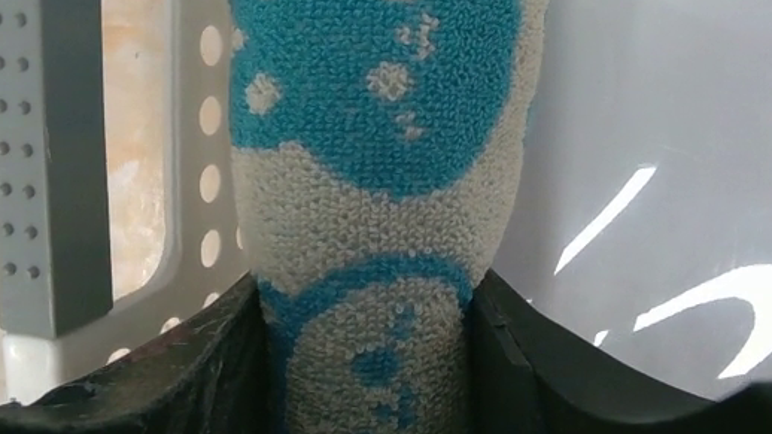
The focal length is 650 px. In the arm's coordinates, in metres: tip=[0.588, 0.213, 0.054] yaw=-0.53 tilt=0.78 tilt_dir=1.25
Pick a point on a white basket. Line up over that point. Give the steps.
White basket: pixel (43, 85)
Going straight down, the gripper lands at: (376, 267)
Error right in the picture ≈ -0.041 m
Error up in the picture ≈ 0.040 m
Picture right, in the arm's axes = (cos(yaw), sin(yaw)) = (cos(-0.53), sin(-0.53)) = (0.863, -0.506)
Picture up, in the arm's axes = (-sin(yaw), cos(yaw)) = (0.506, 0.863)
Move = error right × picture right + error up × picture up = -0.041 × (0.863, -0.506) + 0.040 × (0.506, 0.863) = (-0.015, 0.055) m
New position = tip + move = (0.588, 0.213) + (-0.015, 0.055) = (0.573, 0.268) m
Distance to move = √((-0.015)² + 0.055²) = 0.057 m
Lined up before moving (within 0.02 m)? 0.057 ≥ 0.02, so no
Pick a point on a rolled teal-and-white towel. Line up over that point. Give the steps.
Rolled teal-and-white towel: pixel (380, 115)
Going straight down, the gripper lands at: (376, 267)
Error right in the picture ≈ 0.012 m
Error up in the picture ≈ 0.036 m
Picture right, in the arm's axes = (cos(yaw), sin(yaw)) = (cos(-0.53), sin(-0.53)) = (0.863, -0.506)
Picture up, in the arm's axes = (-sin(yaw), cos(yaw)) = (0.506, 0.863)
Move = error right × picture right + error up × picture up = 0.012 × (0.863, -0.506) + 0.036 × (0.506, 0.863) = (0.029, 0.025) m
New position = tip + move = (0.588, 0.213) + (0.029, 0.025) = (0.617, 0.238) m
Distance to move = √(0.029² + 0.025²) = 0.038 m
Lined up before moving (within 0.02 m)? 0.038 ≥ 0.02, so no
